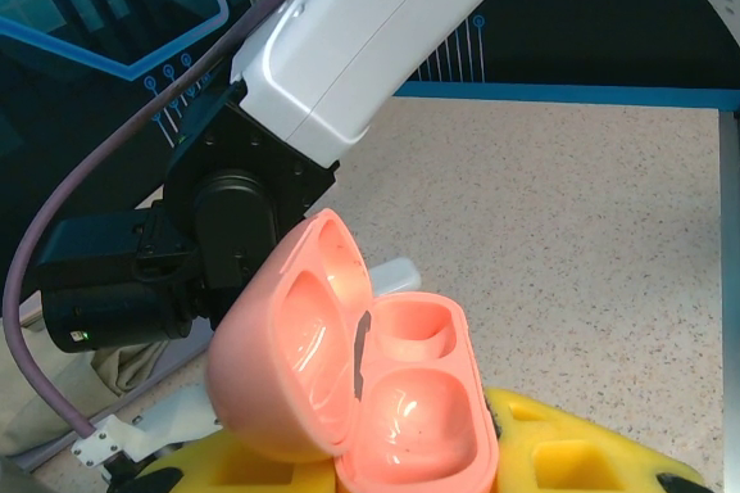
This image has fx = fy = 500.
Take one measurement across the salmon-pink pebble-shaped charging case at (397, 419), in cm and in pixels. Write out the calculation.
Physical span ≈ 3.7 cm
Edge pixels: (237, 301), (490, 488)
Span in the image = sqrt((490 - 237)^2 + (488 - 301)^2) = 315 px
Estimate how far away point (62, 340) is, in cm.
24.7
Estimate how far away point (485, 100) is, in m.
0.749
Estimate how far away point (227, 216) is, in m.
0.207
